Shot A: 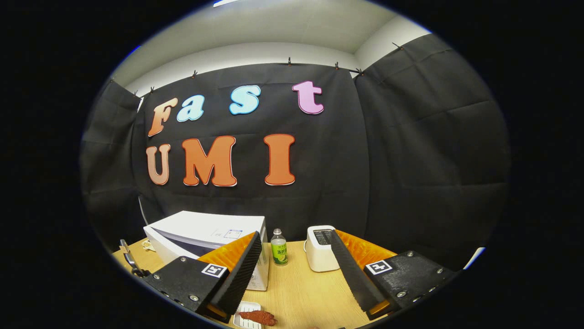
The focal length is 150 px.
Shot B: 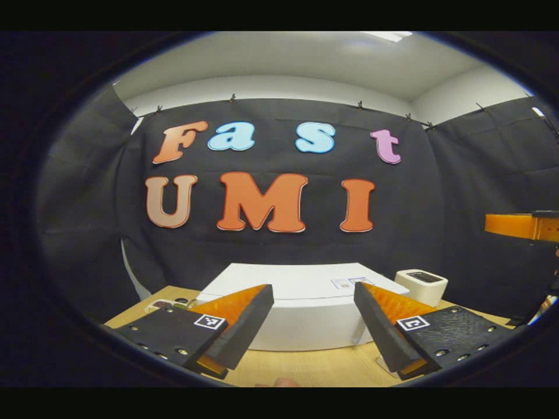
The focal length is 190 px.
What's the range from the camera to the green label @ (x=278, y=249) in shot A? 44.5 cm
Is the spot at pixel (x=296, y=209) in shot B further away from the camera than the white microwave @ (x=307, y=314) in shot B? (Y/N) Y
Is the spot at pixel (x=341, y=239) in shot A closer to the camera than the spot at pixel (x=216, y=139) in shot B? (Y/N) Y
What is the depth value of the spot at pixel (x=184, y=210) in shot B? 77.6 cm
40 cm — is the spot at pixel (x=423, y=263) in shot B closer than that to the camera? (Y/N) N
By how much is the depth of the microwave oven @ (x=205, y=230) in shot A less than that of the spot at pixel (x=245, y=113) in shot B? 44.1 cm
